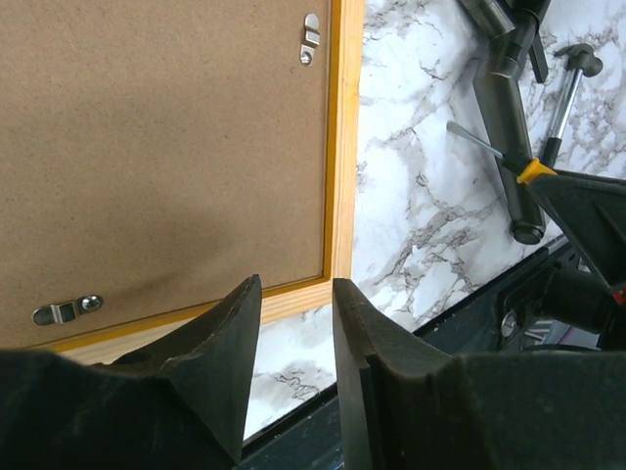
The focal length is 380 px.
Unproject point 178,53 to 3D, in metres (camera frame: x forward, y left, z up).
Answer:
(0.147, 0.053, 0.072)

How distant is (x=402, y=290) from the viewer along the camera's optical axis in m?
0.29

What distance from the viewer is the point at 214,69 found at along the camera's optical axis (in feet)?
0.51

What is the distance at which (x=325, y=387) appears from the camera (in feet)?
0.86

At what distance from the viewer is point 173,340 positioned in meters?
0.09

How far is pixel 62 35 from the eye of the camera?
12.5 cm

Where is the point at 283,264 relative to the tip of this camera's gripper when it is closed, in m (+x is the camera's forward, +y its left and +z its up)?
(0.053, 0.011, 0.005)

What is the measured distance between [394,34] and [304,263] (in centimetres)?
14.4

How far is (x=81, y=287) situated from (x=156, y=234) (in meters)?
0.03

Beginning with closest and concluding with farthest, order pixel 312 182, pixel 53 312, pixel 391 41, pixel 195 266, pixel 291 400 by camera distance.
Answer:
pixel 53 312 → pixel 195 266 → pixel 312 182 → pixel 391 41 → pixel 291 400

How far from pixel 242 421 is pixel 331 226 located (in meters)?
0.12

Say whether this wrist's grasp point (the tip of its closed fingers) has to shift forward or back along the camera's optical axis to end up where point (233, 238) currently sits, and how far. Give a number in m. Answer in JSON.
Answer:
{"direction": "forward", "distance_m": 0.032}

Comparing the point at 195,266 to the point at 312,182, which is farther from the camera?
the point at 312,182

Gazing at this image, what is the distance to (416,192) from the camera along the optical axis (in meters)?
0.27

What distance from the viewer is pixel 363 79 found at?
218 millimetres

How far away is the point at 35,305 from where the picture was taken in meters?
0.14

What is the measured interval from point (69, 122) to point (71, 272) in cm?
5.5

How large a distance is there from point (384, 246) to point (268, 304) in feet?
0.34

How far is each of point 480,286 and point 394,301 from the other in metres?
0.12

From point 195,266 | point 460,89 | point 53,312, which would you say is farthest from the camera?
point 460,89

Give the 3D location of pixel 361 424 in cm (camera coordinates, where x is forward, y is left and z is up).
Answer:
(6.5, -0.8, -3.2)

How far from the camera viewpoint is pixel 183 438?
62mm

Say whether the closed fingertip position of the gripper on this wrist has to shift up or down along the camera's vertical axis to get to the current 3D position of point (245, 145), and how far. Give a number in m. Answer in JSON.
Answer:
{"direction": "up", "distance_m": 0.061}

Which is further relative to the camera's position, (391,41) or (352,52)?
(391,41)

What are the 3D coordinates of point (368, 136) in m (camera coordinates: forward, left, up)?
(0.231, -0.032, 0.062)

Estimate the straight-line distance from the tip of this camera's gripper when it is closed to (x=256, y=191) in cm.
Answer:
5.7

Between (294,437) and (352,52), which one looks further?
(294,437)
